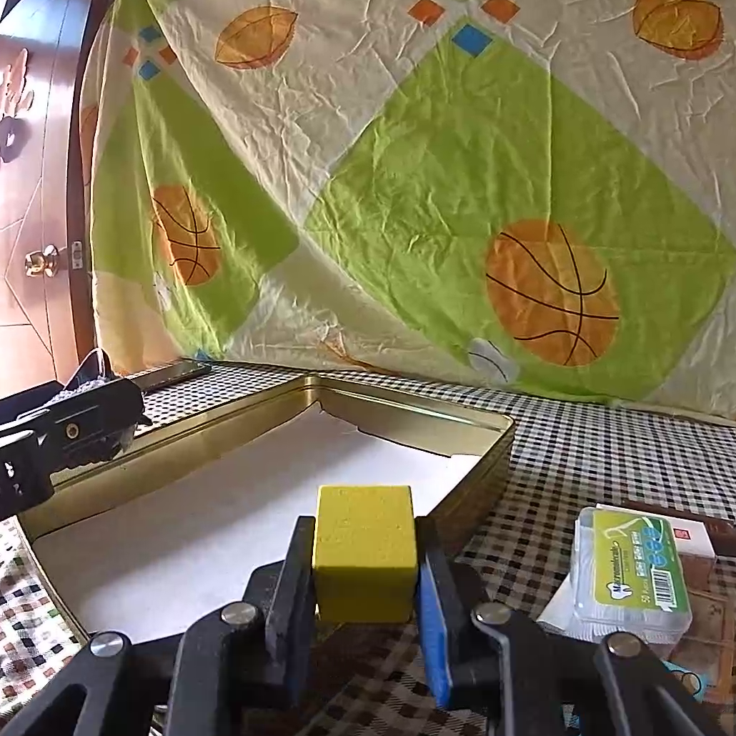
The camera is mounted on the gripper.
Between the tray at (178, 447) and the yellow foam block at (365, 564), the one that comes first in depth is the yellow foam block.
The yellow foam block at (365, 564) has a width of 24 mm.
